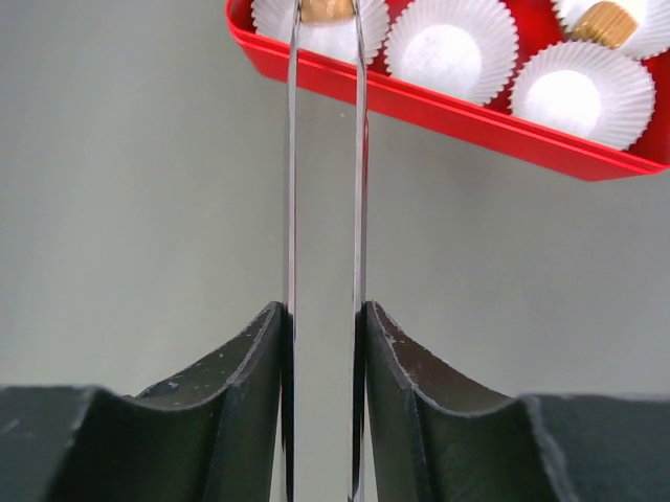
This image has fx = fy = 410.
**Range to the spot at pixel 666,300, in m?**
~0.27 m.

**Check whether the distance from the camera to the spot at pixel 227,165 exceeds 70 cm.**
No.

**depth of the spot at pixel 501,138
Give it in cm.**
~24 cm.

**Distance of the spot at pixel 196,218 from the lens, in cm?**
~28 cm.

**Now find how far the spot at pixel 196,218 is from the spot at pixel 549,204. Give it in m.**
~0.24 m.

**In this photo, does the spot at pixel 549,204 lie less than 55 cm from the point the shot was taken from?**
Yes.

